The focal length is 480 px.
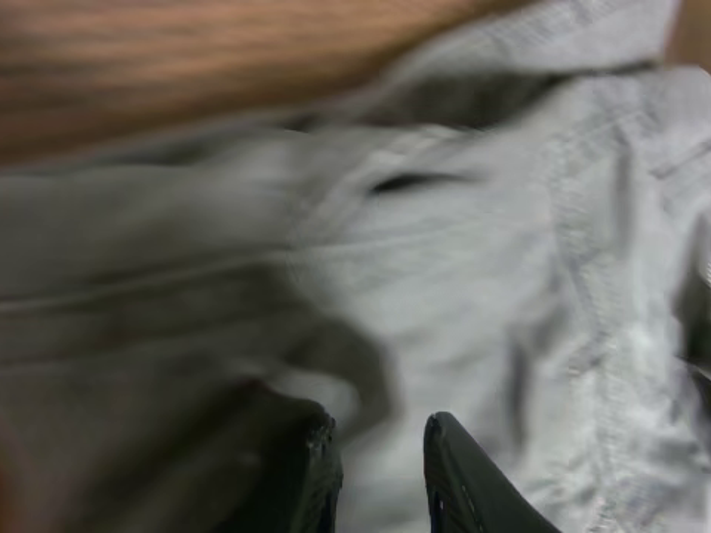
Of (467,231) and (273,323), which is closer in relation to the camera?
(273,323)

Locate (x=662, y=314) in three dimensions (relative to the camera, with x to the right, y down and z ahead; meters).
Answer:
(0.123, 0.019, 0.184)

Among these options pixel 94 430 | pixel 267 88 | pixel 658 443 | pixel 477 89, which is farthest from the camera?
pixel 658 443

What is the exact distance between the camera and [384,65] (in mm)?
148

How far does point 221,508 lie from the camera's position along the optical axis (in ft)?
0.349

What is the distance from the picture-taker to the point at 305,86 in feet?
0.438

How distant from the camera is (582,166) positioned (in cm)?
16.9

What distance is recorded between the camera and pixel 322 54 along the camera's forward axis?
5.42 inches

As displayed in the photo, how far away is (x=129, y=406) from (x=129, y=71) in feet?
0.242

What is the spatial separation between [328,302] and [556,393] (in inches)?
3.57

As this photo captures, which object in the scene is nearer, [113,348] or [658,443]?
[113,348]

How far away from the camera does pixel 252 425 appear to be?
0.368 ft

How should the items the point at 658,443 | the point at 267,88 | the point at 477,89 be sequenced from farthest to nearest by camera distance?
the point at 658,443 > the point at 477,89 > the point at 267,88

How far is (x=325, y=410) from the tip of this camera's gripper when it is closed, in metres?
0.030

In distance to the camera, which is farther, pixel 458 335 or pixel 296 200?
pixel 458 335

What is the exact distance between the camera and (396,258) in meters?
0.134

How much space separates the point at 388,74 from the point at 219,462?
11.6 centimetres

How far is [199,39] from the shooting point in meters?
0.120

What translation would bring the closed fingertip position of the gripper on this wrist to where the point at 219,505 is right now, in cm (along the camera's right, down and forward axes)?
(-3.4, 1.8, 1.1)

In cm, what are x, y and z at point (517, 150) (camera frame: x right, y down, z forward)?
(5.3, -3.8, 15.4)

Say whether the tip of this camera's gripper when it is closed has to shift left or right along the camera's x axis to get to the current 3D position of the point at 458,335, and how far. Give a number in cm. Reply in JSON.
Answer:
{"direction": "right", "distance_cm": 2.7}

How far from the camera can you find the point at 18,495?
9.3cm

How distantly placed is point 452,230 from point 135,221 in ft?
0.277

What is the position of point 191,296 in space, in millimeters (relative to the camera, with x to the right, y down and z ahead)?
(-36, 7, 109)

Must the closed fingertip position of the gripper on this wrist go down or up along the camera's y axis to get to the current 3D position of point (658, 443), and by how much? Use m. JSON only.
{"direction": "down", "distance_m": 0.036}

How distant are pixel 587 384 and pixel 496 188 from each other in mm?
78

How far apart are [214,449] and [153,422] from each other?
14 mm
